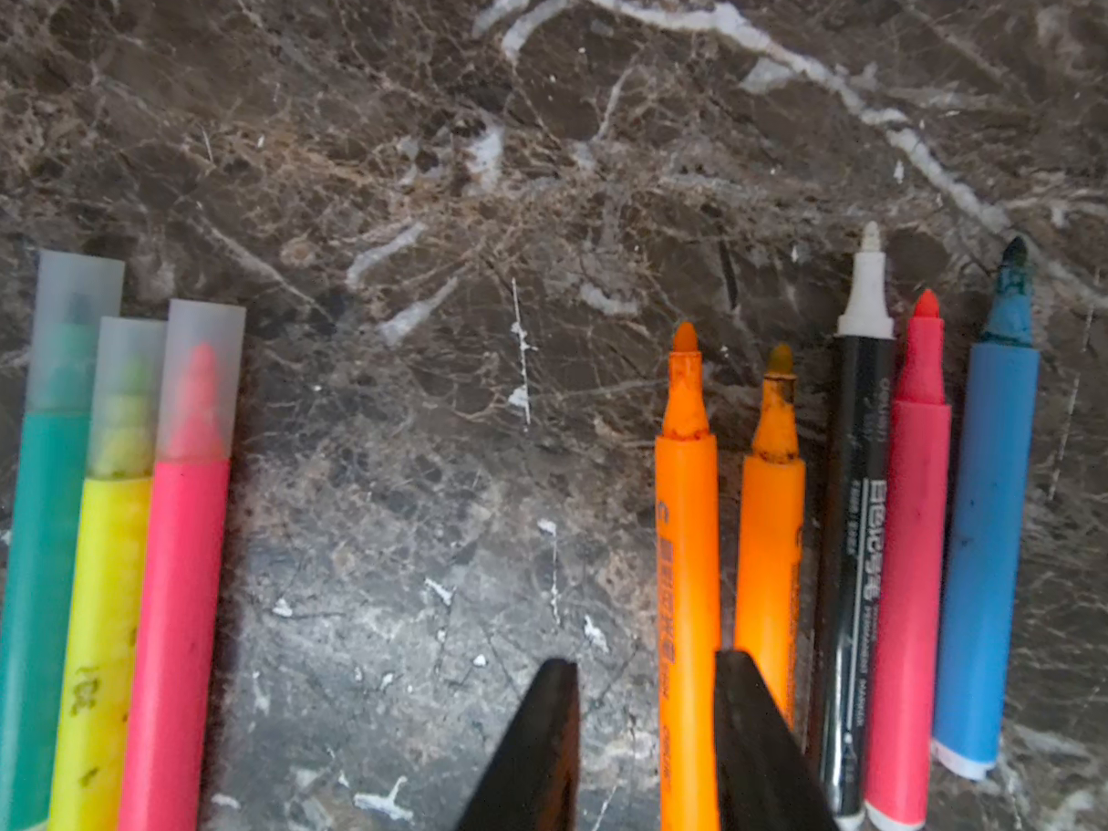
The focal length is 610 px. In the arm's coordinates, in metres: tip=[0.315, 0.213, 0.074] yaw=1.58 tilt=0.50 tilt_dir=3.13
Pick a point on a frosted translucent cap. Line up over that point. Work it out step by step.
Frosted translucent cap: at (74, 328)
Spot straight below the gripper: (645, 560)
Gap right in the picture ≈ -0.138 m
Gap up in the picture ≈ 0.054 m
Picture right, in the arm's axes = (cos(yaw), sin(yaw)) = (cos(1.58), sin(1.58)) = (-0.009, 1.000)
Picture up, in the arm's axes = (-sin(yaw), cos(yaw)) = (-1.000, -0.009)
Move = gap right × picture right + gap up × picture up = -0.138 × (-0.009, 1.000) + 0.054 × (-1.000, -0.009) = (-0.053, -0.138) m
Target = tip + move = (0.315, 0.213) + (-0.053, -0.138) = (0.262, 0.075) m
Distance to move = √((-0.053)² + (-0.138)²) = 0.148 m
Lined up already (within 0.02 m)? 0.148 ≥ 0.02, so no
